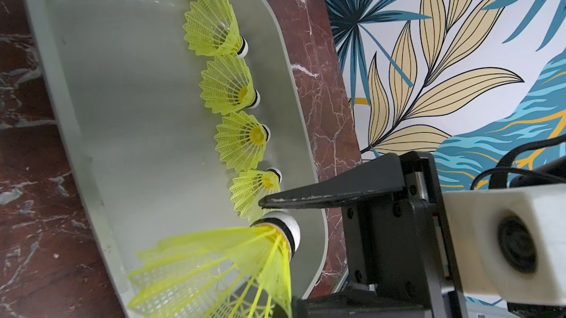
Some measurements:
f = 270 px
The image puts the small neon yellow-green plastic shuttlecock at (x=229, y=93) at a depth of 0.317 meters.
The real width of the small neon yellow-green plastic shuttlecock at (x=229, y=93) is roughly 0.060 meters.
